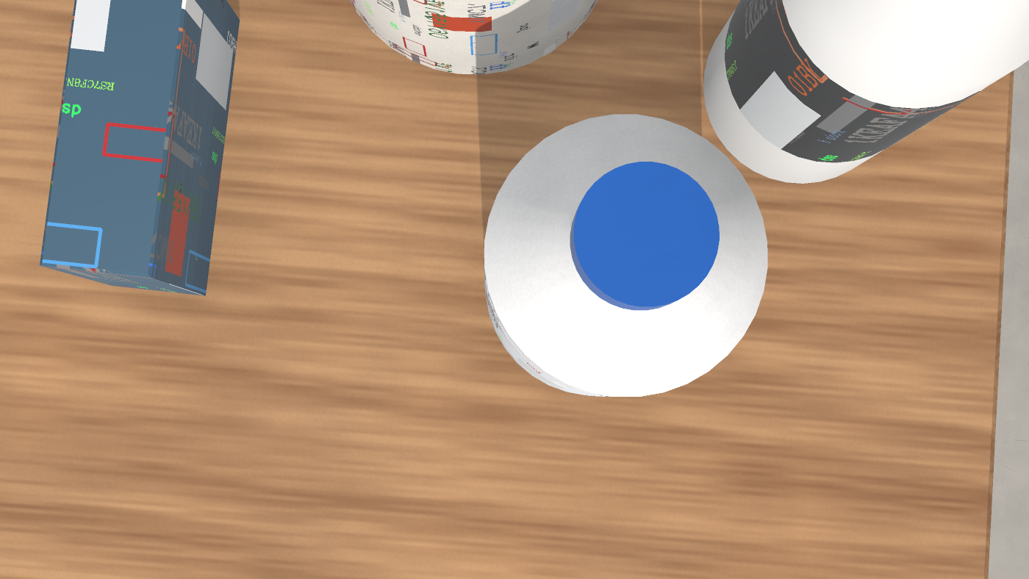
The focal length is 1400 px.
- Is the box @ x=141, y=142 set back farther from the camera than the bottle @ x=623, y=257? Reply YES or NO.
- YES
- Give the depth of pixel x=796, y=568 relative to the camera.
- Estimated at 423mm.
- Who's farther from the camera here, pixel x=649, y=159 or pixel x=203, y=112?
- Looks like pixel x=203, y=112.
